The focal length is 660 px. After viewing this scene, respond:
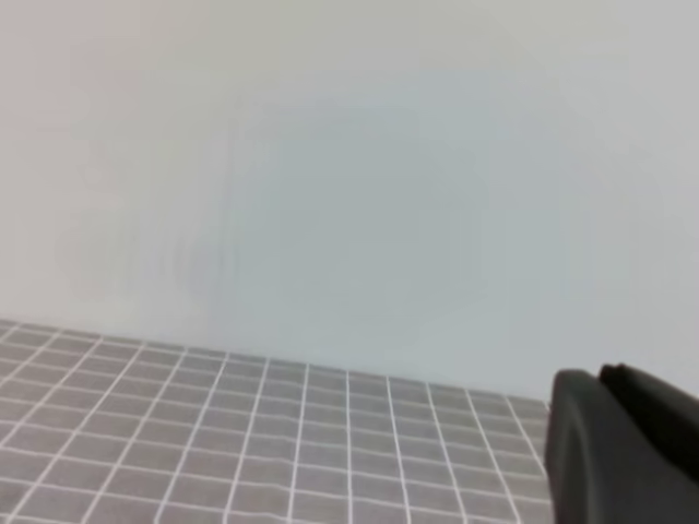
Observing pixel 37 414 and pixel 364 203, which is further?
pixel 364 203

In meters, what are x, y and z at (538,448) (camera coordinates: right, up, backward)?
(0.209, -0.173, -0.693)

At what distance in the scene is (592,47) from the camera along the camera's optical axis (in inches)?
26.53

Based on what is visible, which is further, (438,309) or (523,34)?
(438,309)

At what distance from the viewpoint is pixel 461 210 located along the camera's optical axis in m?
0.732

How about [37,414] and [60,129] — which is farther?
[60,129]

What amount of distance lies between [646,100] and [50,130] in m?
0.625

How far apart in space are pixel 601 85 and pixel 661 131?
0.083 meters

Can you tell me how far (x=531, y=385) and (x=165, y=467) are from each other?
452mm

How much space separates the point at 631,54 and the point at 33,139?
0.629 meters

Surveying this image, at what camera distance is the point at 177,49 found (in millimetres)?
688

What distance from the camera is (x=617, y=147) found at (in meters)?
0.706

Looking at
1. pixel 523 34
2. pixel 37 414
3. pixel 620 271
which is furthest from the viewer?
pixel 620 271

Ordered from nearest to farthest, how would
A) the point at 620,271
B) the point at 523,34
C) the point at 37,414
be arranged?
the point at 37,414
the point at 523,34
the point at 620,271

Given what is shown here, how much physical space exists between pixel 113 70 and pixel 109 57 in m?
0.013

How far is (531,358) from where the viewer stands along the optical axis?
790 mm

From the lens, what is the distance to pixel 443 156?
0.714 metres

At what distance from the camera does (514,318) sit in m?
0.773

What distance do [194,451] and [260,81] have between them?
0.378m

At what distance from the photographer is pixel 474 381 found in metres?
0.800

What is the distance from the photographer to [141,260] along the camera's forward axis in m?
0.757

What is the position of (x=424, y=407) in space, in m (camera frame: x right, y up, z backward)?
(0.096, -0.140, -0.737)

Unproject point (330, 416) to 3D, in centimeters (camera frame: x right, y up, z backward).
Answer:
(-0.7, -13.8, -68.0)
